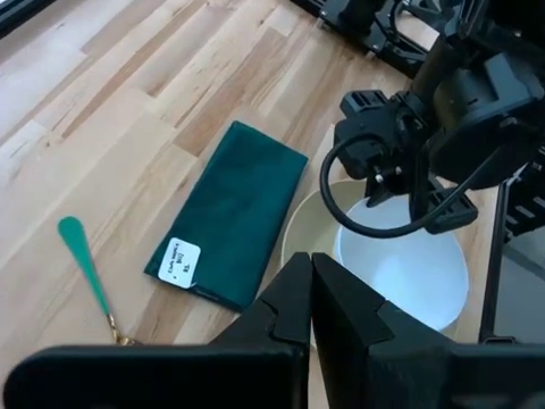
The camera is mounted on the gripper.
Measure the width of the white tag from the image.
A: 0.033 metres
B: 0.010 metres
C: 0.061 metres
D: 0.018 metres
A

